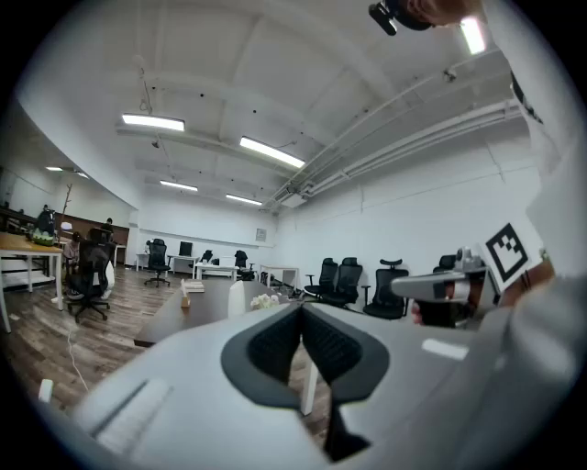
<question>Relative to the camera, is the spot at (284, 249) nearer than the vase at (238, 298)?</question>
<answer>no</answer>
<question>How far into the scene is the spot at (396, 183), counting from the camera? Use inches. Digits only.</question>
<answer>82.6</answer>
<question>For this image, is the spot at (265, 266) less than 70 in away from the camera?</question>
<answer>no</answer>
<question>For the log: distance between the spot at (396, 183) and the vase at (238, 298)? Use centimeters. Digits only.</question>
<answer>285.4</answer>
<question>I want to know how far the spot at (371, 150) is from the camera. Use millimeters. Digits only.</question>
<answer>2519</answer>
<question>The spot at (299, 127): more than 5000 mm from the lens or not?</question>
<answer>no</answer>
